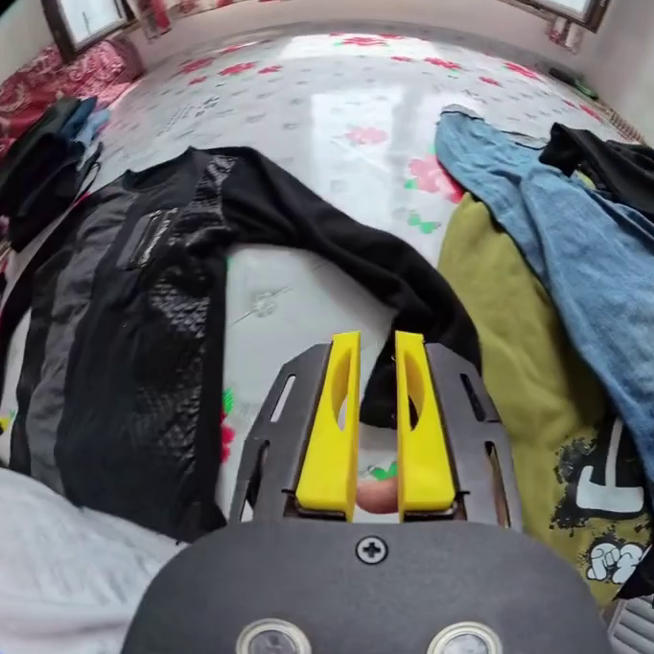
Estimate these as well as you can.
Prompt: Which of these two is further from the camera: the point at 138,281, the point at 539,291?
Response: The point at 138,281 is deeper.

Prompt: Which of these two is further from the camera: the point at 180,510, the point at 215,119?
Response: The point at 215,119 is deeper.

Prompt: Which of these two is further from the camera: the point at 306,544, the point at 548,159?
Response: The point at 548,159 is deeper.

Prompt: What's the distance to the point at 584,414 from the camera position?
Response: I'd say 0.210m.

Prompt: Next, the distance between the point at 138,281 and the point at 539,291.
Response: Roughly 0.546m.

